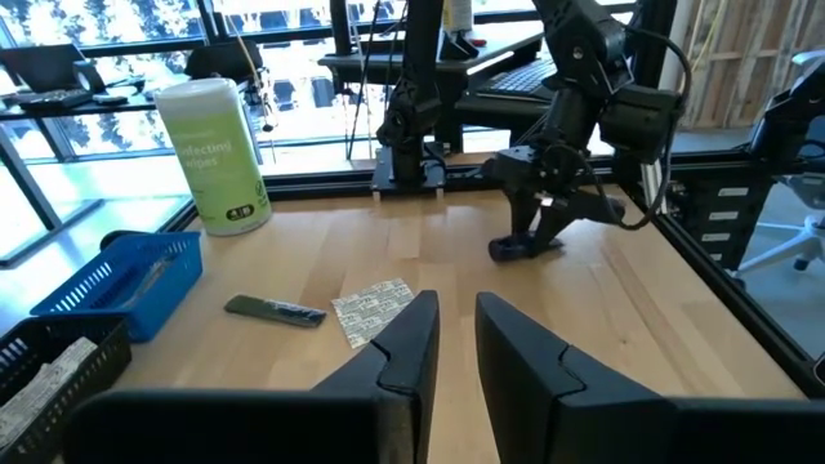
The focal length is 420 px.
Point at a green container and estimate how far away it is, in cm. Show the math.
Location: (199, 103)
Endpoints: (181, 168), (254, 143)
Size in the image = √((254 - 181)² + (168 - 143)²) = 77 px
True size ≈ 10.6 cm
Depth = focal length × true size / size in the image = 420 × 10.6 / 77 = 57.8 cm
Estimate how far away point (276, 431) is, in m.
0.036
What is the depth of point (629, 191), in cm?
67.4
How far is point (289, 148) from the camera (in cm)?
334.3
